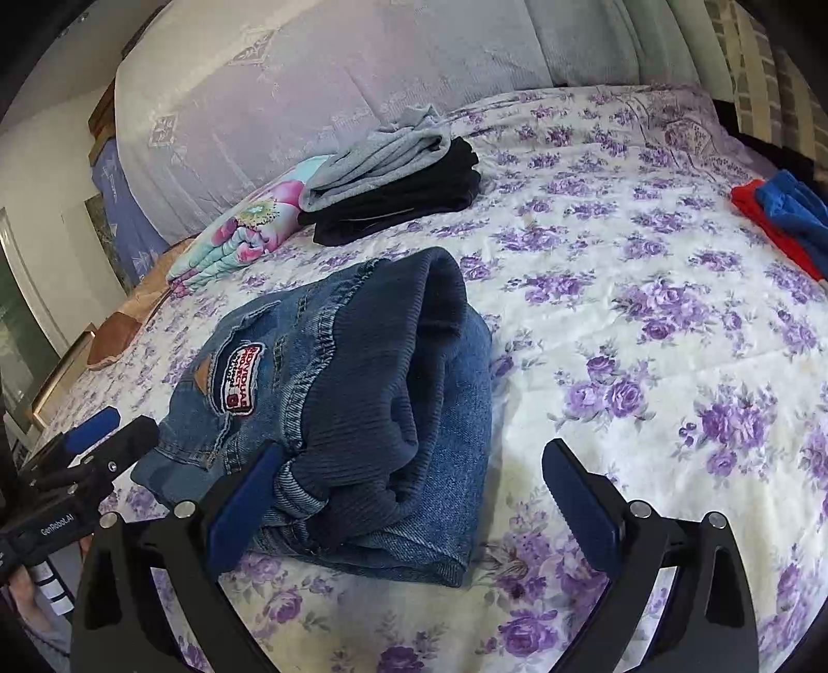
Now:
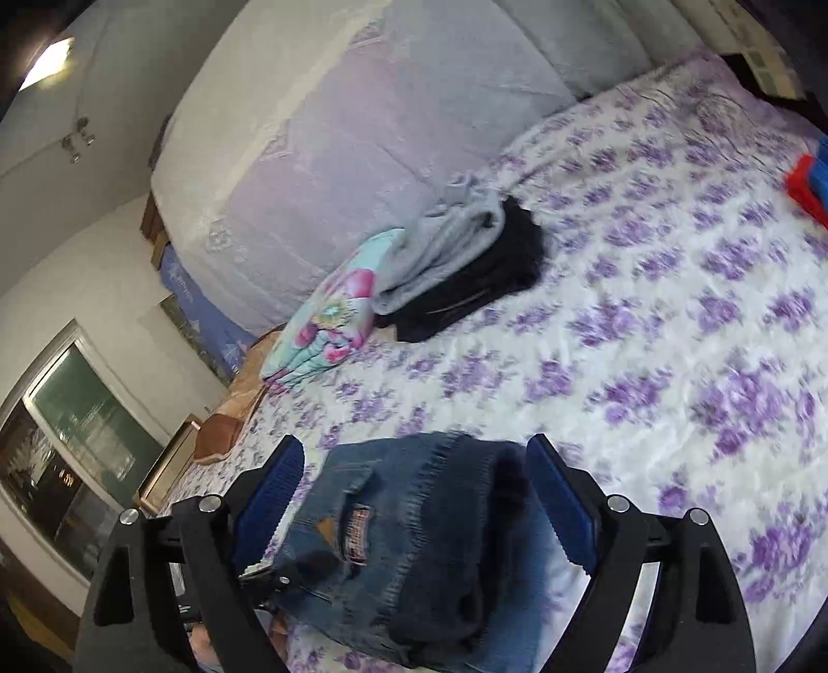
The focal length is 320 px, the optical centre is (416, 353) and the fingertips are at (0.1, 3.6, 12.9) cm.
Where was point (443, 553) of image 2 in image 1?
[359, 361]
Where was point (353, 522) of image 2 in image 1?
[239, 362]
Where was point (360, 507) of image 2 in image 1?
[249, 344]
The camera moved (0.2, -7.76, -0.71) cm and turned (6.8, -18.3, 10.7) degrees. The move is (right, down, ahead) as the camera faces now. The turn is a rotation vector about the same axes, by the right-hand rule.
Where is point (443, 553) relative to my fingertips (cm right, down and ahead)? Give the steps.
In image 1: (359, 361)
Lens distortion: too large to triangulate
Estimated depth ≈ 11.8 cm
Right of the camera ≈ 1.2 cm
Down from the camera ≈ 8.6 cm
Offset = (right, down, depth) − fingertips = (1.2, 8.6, 11.8) − (0.1, 3.6, 12.9) = (1.1, 5.0, -1.1) cm
Between the fingers? no
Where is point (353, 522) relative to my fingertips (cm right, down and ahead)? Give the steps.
In image 1: (239, 362)
Lens distortion: too large to triangulate
Estimated depth ≈ 18.1 cm
Right of the camera ≈ -4.0 cm
Down from the camera ≈ 10.8 cm
Offset = (right, down, depth) − fingertips = (-4.0, 10.8, 18.1) − (0.1, 3.6, 12.9) = (-4.1, 7.2, 5.2) cm
Between the fingers? no
